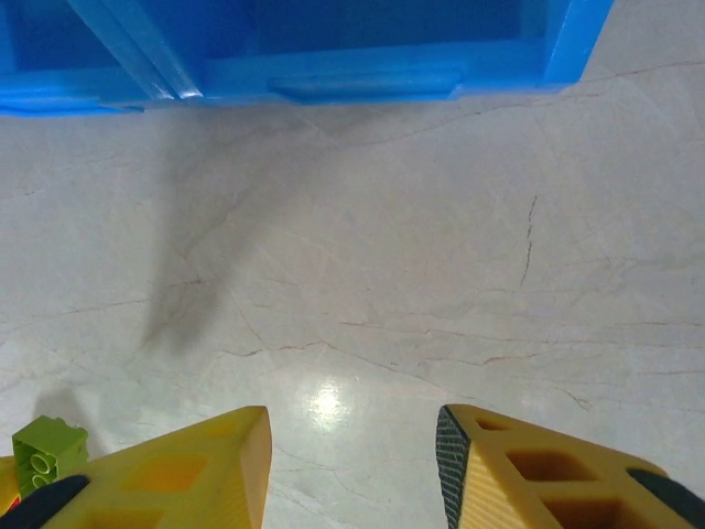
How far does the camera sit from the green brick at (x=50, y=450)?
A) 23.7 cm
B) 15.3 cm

A

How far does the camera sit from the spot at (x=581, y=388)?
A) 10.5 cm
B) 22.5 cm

B

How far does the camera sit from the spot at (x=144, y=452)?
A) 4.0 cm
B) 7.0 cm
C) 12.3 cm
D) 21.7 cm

B

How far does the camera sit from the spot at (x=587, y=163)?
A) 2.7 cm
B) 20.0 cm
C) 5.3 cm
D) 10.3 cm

B

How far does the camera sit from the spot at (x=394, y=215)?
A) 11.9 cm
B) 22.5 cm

B

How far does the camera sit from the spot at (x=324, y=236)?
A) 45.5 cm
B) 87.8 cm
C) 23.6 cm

C

